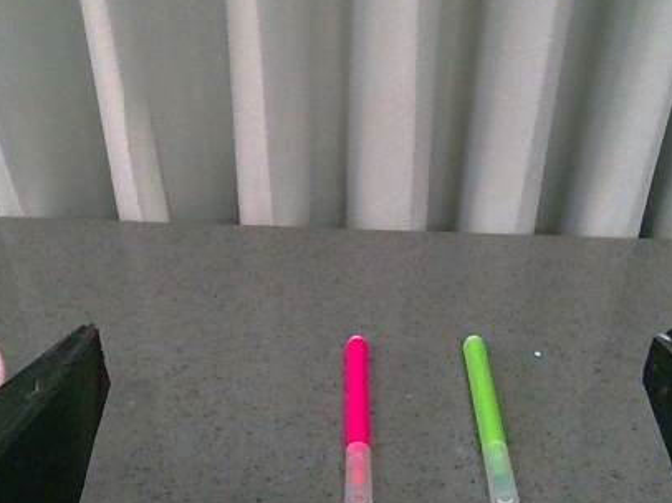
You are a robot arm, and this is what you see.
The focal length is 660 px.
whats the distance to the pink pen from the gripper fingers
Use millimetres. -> 341 millimetres.
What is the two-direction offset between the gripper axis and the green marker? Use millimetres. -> 107 millimetres to the right and 264 millimetres down.
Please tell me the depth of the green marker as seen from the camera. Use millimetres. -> 438 millimetres.
